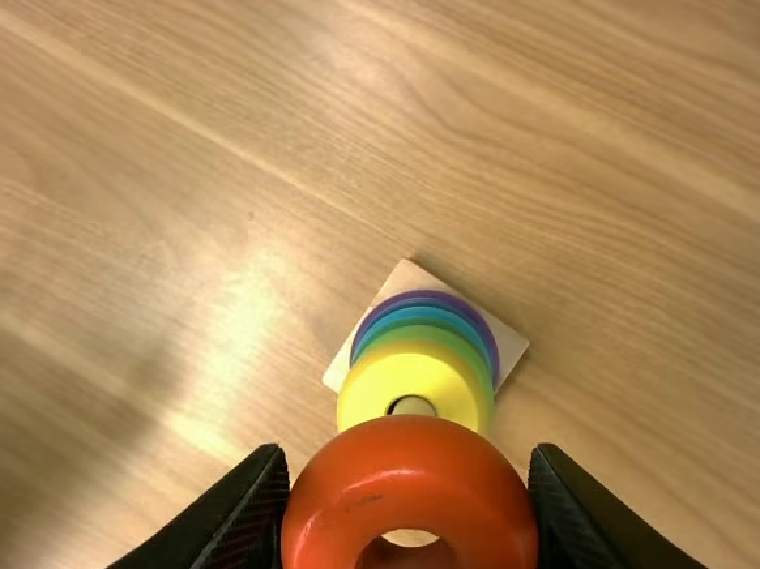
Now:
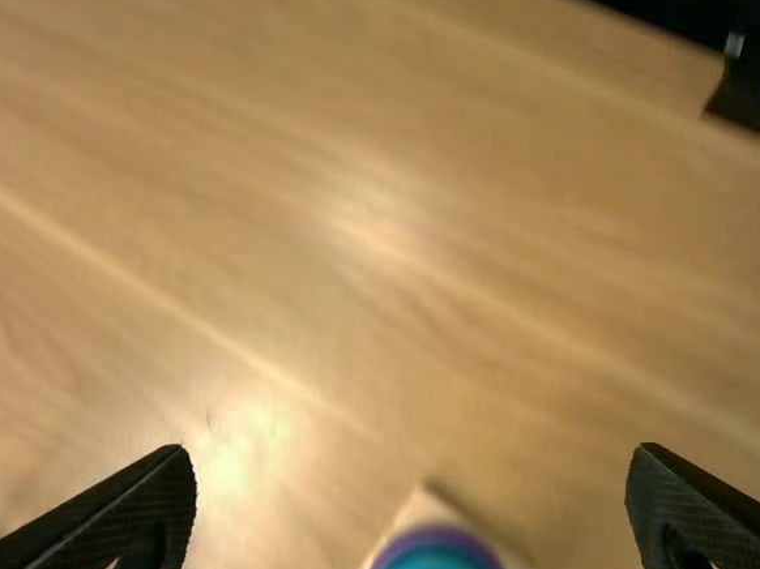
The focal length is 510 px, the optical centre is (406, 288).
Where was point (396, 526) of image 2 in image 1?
[379, 295]
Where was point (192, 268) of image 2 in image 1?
[148, 44]
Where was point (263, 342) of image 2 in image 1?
[234, 123]
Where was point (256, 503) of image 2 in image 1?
[241, 285]
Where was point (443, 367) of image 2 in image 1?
[428, 141]
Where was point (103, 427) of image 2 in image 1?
[76, 219]
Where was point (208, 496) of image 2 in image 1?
[193, 283]
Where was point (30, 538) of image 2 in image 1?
on the gripper
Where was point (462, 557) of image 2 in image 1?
[447, 308]
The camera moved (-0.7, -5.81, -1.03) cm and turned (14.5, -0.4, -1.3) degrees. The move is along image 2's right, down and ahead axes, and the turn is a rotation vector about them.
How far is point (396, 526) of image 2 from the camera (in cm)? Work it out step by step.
Same point in image 1: (379, 295)
Lens distortion: small
Without the rotation = (379, 295) rotated by (-14.5, 0.4, 1.3) degrees = (380, 427)
Shift in y = 427 - 526 = -99 px
Pixels from centre = 427 - 288 = 139 px
Depth = (focal length * move down - pixels from centre * move ahead) / shift = (510 * (-5.81) - 139 * (-1.03)) / (-99) = (-2963.1 - (-143.17)) / (-99) = -2819.93 / (-99) = 28.5 cm
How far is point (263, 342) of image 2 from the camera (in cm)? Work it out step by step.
Same point in image 1: (234, 123)
Lens distortion: small
Without the rotation = (234, 123) rotated by (-14.5, 0.4, 1.3) degrees = (248, 254)
Shift in y = 254 - 342 = -88 px
Pixels from centre = 254 - 288 = -34 px
Depth = (focal length * move down - pixels from centre * move ahead) / shift = (510 * (-5.81) - (-34) * (-1.03)) / (-88) = (-2963.1 - 35.02) / (-88) = -2998.12 / (-88) = 34.1 cm
